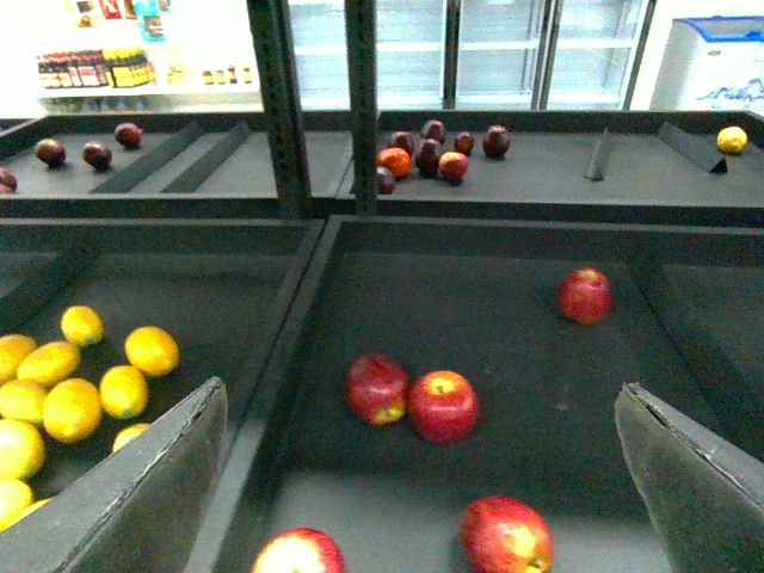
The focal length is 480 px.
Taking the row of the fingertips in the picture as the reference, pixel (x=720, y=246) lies above it.
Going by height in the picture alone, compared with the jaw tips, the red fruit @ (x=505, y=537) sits lower.
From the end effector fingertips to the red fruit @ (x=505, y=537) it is 381 mm.
